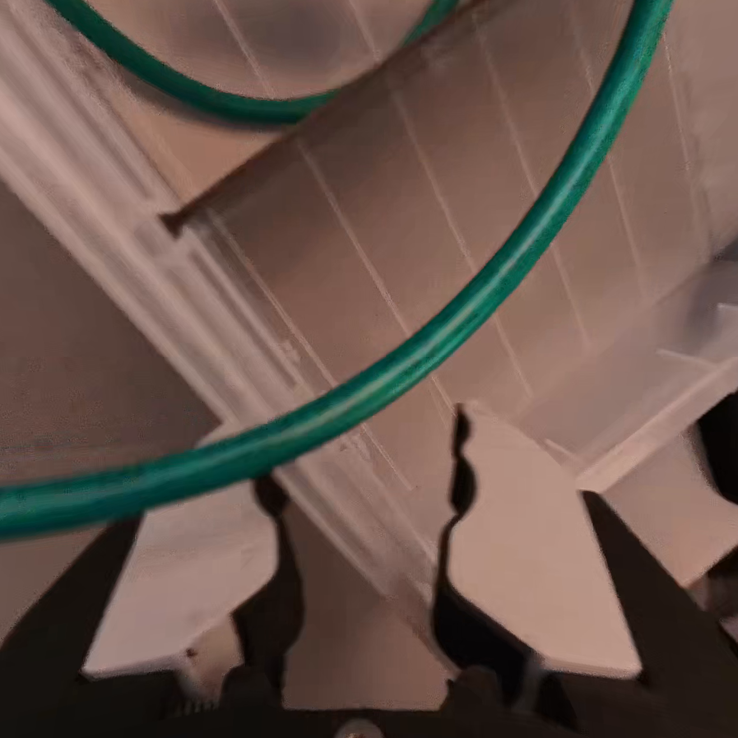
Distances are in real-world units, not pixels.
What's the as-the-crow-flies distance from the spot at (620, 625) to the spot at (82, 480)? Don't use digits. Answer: Seventy-five millimetres.
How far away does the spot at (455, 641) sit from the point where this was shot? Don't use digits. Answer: Sixty-seven millimetres.
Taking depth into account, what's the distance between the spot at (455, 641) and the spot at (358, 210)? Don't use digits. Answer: One hundred thirty-eight millimetres.
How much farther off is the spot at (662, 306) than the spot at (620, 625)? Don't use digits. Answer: One hundred fifty-three millimetres.
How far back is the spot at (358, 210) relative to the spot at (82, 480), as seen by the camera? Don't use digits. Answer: One hundred fourteen millimetres.
